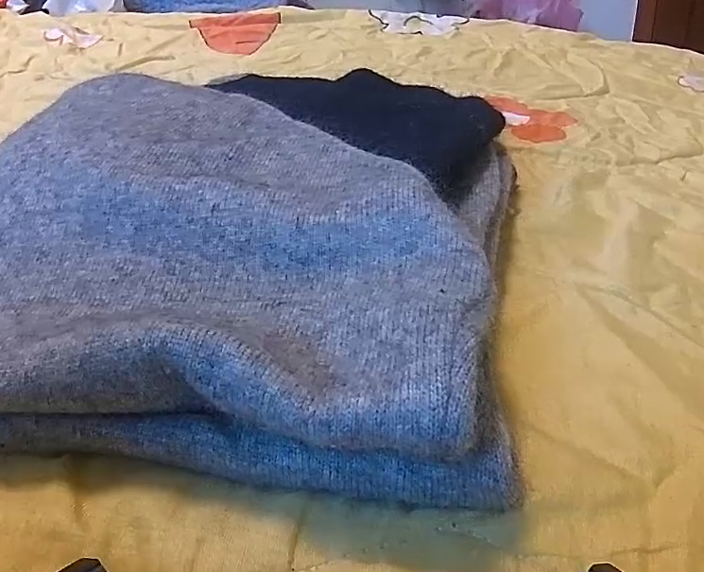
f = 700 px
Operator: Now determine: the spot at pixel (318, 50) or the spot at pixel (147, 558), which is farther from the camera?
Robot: The spot at pixel (318, 50)
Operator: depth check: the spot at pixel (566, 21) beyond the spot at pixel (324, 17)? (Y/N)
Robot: Y
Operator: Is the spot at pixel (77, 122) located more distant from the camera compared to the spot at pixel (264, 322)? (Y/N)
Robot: Y
